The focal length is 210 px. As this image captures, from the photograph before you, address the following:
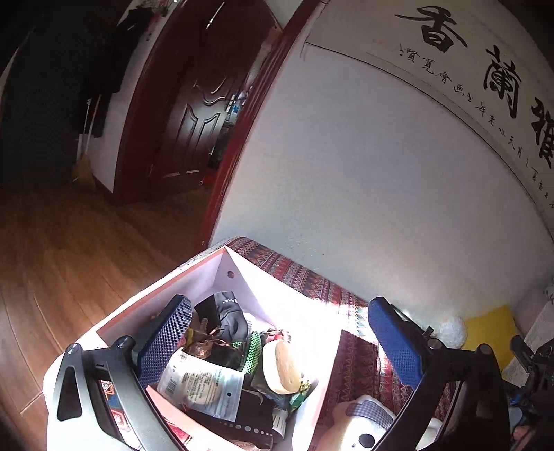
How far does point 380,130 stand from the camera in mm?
693

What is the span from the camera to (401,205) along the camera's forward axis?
738mm

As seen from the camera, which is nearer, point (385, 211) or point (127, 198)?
point (385, 211)

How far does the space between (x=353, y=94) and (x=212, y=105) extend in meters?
1.36

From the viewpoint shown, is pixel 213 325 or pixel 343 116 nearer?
pixel 213 325

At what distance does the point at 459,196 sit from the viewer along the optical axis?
0.64 meters

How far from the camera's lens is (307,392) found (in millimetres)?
289

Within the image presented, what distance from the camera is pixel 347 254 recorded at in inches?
33.32

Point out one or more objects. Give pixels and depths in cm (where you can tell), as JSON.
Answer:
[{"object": "flat white barcode-labelled packet", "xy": [201, 385], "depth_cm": 21.3}, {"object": "white plush toy", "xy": [364, 427]}]

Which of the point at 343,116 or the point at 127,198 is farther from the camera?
the point at 127,198

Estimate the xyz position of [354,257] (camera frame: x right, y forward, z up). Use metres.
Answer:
(0.323, 0.843, -0.101)

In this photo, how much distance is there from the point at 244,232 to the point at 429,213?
0.81m

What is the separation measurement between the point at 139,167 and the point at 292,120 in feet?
3.76

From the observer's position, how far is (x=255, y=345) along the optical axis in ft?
1.01

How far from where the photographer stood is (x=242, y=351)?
290 mm

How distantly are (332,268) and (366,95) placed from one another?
0.74 meters

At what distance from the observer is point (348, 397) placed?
13.70 inches

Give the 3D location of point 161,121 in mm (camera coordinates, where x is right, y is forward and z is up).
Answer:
(-815, 1202, 790)
